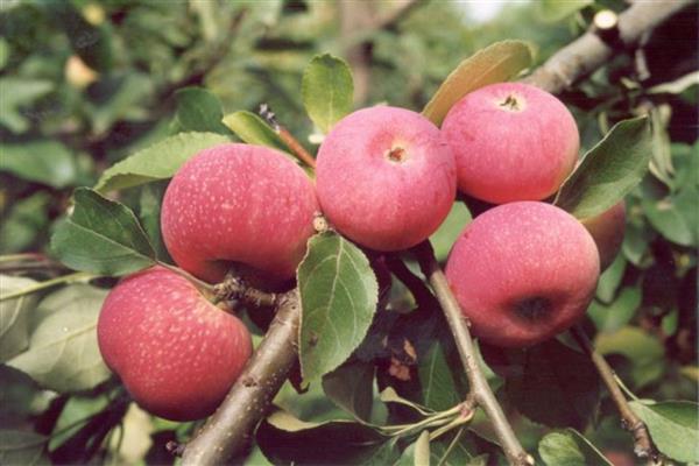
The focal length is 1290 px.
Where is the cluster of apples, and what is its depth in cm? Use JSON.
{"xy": [378, 214], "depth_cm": 58.6}
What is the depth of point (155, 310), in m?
0.60
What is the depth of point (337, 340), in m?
0.57
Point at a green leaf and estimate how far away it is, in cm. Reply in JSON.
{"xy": [333, 303], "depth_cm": 57.8}
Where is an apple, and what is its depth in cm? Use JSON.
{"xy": [171, 344], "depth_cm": 59.9}
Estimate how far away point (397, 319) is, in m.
0.65
